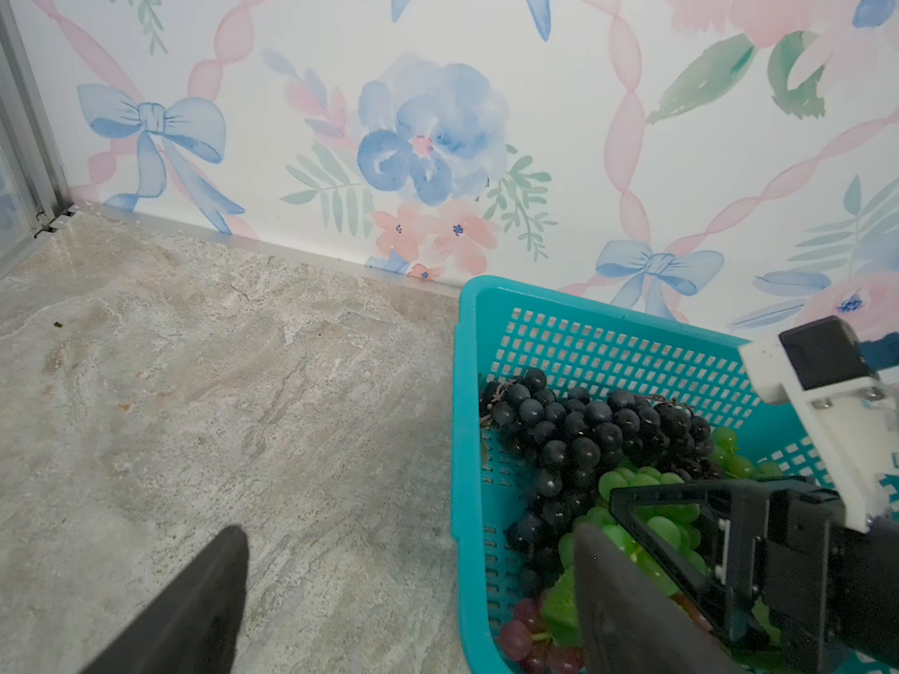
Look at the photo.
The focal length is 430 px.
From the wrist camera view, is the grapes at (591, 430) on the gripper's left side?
no
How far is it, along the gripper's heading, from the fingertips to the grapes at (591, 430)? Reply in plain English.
I'd say 17.9 cm.
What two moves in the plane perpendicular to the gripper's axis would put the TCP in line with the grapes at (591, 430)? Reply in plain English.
Shift 13.2 cm to the right and 13.6 cm down.
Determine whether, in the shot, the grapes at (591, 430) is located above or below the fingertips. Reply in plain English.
In the shot, the grapes at (591, 430) is above the fingertips.
